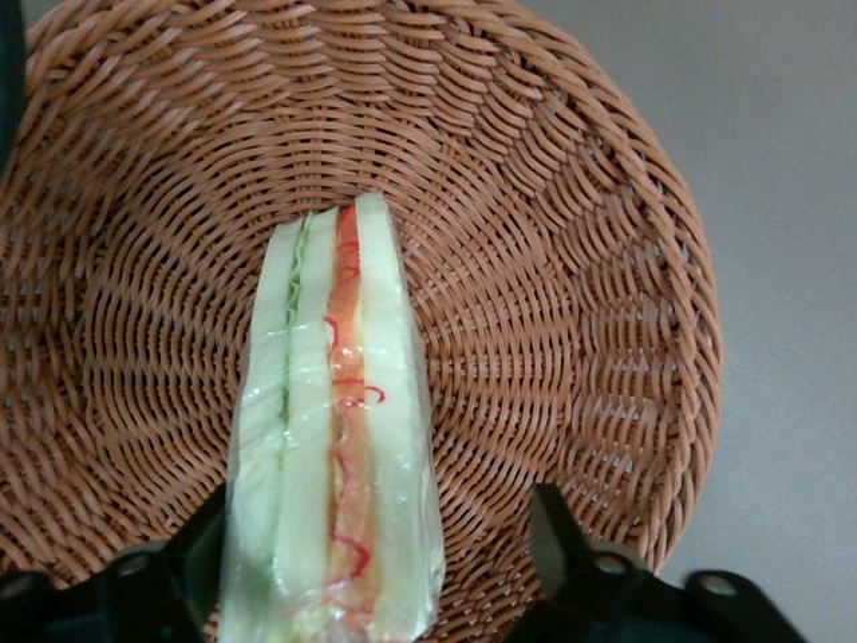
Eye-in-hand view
is the gripper right of the basket seen at (x=603, y=268)
Nope

Gripper needs to go left or right to reach the sandwich seen at (x=336, y=442)?
Left

Forward distance along the tool axis, fingertips to the basket seen at (x=603, y=268)? Roughly is fine.
5 cm

Up or down in the image to point at the sandwich seen at (x=336, y=442)?
Up

Distance of the sandwich seen at (x=336, y=442) from the lens? Roughly is fine.
14 cm

Per the end effector's camera, does it need to go up or down to point at the basket seen at (x=603, y=268)?
Up

